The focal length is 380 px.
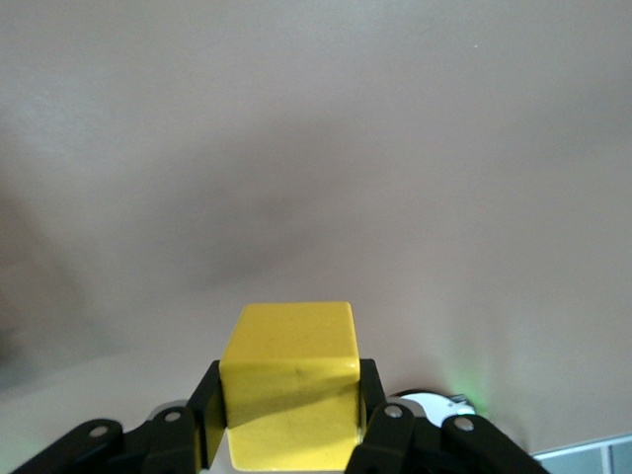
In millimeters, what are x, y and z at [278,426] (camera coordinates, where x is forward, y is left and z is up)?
(137, 14, -68)

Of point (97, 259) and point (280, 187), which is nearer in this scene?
point (280, 187)

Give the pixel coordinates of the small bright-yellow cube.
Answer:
(291,380)

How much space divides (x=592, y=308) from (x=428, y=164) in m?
0.33

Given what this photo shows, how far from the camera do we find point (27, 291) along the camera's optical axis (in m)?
0.53

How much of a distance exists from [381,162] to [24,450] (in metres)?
0.79

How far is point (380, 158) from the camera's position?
0.44m

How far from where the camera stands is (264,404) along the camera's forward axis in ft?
0.45

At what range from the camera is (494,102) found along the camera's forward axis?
16.34 inches

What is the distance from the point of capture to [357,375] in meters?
0.13

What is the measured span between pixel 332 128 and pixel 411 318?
0.29 metres

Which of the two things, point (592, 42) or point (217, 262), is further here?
point (217, 262)

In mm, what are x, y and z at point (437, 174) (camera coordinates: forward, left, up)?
(450, -141, 76)

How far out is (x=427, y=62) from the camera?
0.40 metres

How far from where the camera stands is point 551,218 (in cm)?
47.5

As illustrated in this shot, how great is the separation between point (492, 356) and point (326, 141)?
410 mm

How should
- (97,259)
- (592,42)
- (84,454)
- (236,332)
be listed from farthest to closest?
(97,259), (592,42), (236,332), (84,454)

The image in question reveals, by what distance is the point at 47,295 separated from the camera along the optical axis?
0.53 meters
